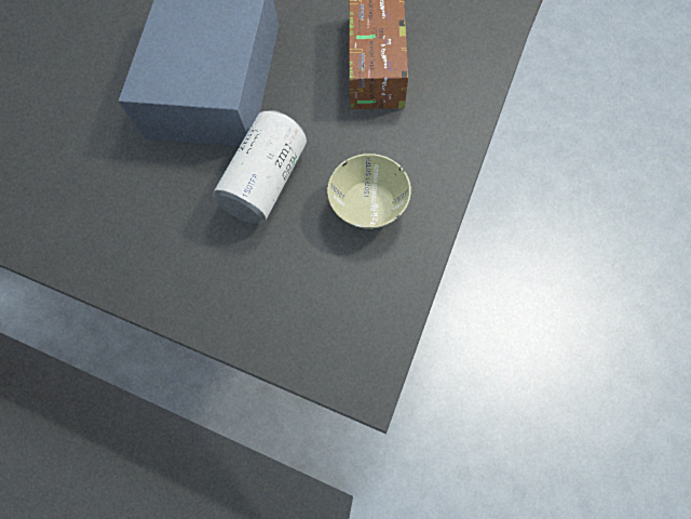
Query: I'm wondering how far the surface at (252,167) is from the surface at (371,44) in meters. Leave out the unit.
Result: 0.225
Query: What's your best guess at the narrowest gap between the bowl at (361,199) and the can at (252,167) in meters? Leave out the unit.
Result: 0.051
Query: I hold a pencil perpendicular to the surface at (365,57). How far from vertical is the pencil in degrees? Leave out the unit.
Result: 0
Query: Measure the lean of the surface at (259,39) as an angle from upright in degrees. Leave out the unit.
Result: 2
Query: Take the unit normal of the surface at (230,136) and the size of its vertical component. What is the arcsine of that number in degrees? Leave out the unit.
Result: 0
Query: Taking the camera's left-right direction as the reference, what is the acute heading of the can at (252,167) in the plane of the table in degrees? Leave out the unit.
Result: 67
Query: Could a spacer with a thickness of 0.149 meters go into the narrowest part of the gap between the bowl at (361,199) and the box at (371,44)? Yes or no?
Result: No
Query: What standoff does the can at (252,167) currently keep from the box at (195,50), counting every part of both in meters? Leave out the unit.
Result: 0.007
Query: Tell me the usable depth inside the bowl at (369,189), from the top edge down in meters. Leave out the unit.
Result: 0.034
